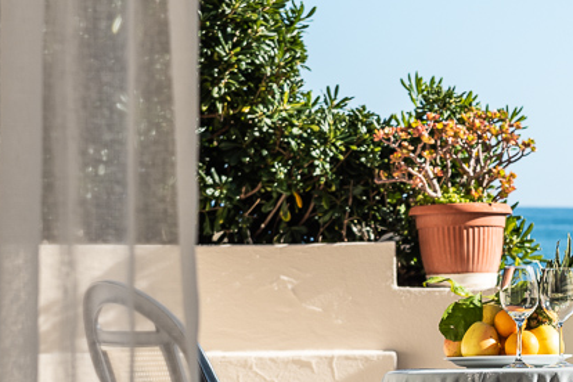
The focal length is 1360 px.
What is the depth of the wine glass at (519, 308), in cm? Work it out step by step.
Edges: (519, 266), (519, 367)
Actual size ≈ 23.9 cm
Size in pixels = 367 − 266 = 101 px
Depth = focal length × actual size / size in pixels = 1360 × 23.9 / 101 = 321.8 cm
